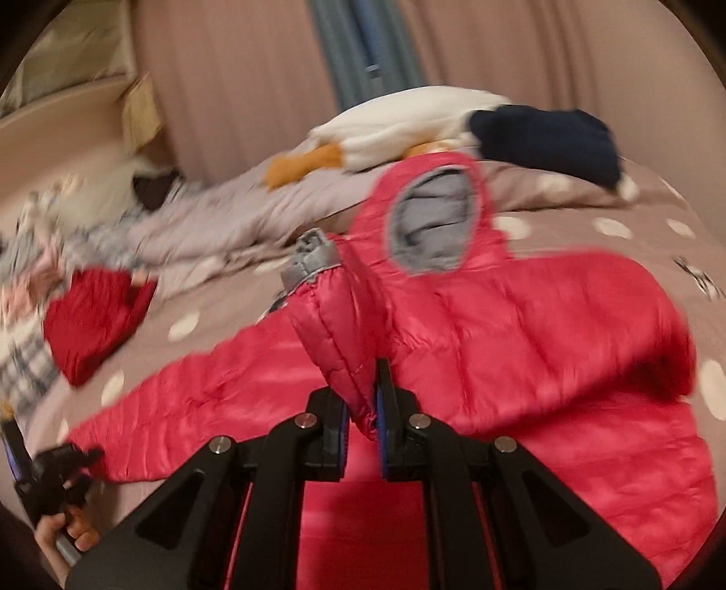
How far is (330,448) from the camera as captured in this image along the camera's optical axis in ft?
0.235

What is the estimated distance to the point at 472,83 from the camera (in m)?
0.828

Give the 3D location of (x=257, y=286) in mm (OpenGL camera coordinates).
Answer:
(-163, 16, -408)

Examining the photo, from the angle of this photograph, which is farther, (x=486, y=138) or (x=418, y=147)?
(x=418, y=147)

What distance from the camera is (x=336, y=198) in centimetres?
43.6

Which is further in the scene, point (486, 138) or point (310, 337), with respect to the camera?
point (486, 138)

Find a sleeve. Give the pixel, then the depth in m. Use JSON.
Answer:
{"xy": [331, 327], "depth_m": 0.088}

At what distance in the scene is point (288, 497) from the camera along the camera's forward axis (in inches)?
1.96

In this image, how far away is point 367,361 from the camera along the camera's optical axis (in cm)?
9.8

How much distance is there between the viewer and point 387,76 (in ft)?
2.882

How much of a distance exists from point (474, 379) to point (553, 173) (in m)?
0.436

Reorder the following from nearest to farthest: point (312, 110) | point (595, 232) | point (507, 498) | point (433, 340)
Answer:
point (507, 498) → point (433, 340) → point (595, 232) → point (312, 110)

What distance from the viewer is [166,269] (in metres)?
0.592

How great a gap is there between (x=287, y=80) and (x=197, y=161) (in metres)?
0.655

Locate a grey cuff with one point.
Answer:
[311,257]

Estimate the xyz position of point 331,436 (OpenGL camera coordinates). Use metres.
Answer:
(-0.010, -0.042, -0.076)

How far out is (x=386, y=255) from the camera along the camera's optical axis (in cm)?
32.4

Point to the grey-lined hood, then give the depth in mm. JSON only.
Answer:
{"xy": [431, 227], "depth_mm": 334}

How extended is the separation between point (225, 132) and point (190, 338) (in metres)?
1.244

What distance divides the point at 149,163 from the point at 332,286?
5.770 feet

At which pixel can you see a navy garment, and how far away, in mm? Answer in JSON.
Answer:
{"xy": [544, 136], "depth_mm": 351}
